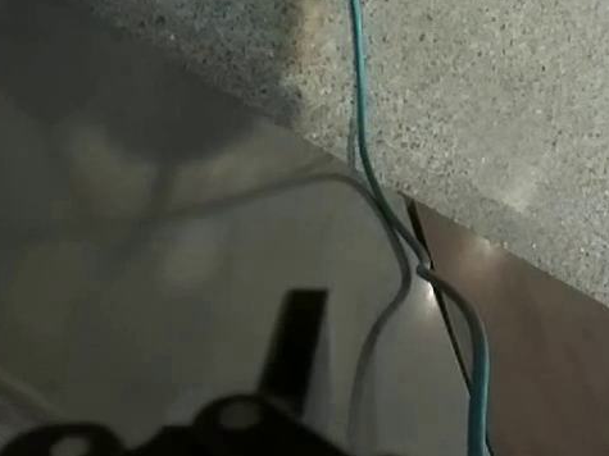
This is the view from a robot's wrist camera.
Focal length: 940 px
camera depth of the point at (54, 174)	581 mm
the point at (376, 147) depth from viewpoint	1037 mm
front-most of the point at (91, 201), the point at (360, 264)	The point at (91, 201)
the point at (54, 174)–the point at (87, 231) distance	57 mm
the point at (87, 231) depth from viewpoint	544 mm
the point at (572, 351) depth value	818 mm
